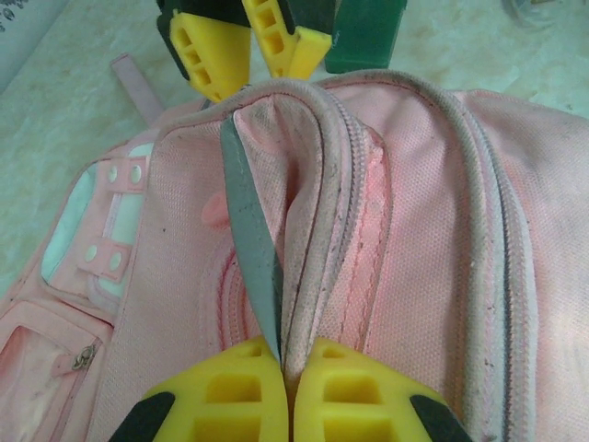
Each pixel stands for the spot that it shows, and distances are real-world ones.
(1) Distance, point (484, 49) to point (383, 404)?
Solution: 0.418 m.
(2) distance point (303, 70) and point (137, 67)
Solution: 0.356 m.
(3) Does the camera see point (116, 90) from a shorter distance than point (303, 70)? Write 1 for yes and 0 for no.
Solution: 0
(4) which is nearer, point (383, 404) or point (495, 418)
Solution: Point (383, 404).
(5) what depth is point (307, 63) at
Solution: 0.192 m.
